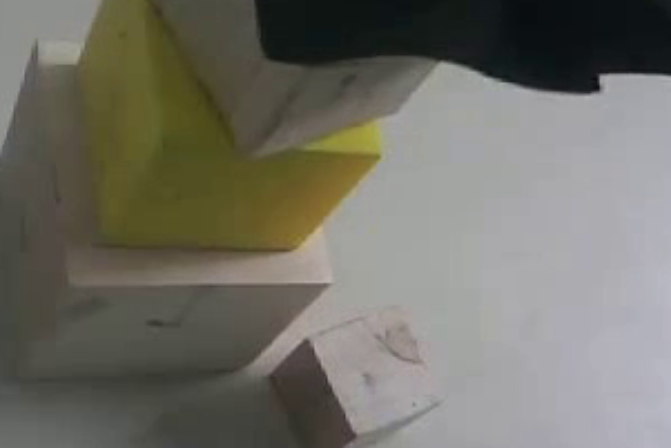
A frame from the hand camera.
Am I right that the small wood cube seen at column 355, row 382 is wider than 10 centimetres? Return a boolean. -> False
Checking: how far is the small wood cube seen at column 355, row 382 from my camera right now in centimeters? -> 37.7 centimetres
Guess how far the yellow cube seen at column 177, row 186 is from the lens. Report lengths in centimeters. -> 28.4 centimetres
